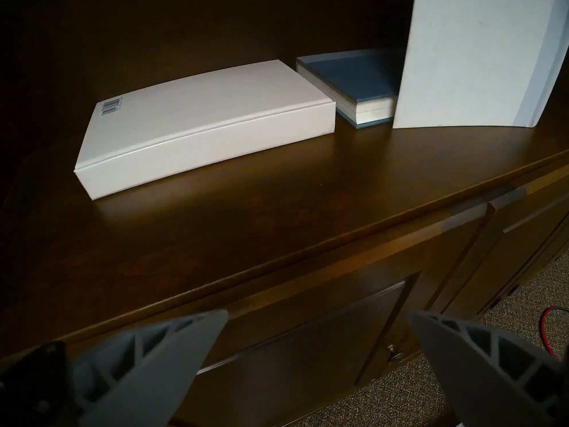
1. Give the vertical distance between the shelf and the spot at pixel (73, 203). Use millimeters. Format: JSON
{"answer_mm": 0}
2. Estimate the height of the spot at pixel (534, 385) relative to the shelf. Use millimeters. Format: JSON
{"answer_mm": 87}
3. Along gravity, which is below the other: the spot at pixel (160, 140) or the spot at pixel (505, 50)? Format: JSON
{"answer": "spot at pixel (160, 140)"}
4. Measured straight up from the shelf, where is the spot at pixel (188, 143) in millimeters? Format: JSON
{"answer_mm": 26}
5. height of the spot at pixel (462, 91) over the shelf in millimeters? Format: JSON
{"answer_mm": 42}
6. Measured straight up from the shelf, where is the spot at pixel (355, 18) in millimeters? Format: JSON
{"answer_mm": 73}
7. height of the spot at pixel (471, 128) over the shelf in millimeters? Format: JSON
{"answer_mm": 0}
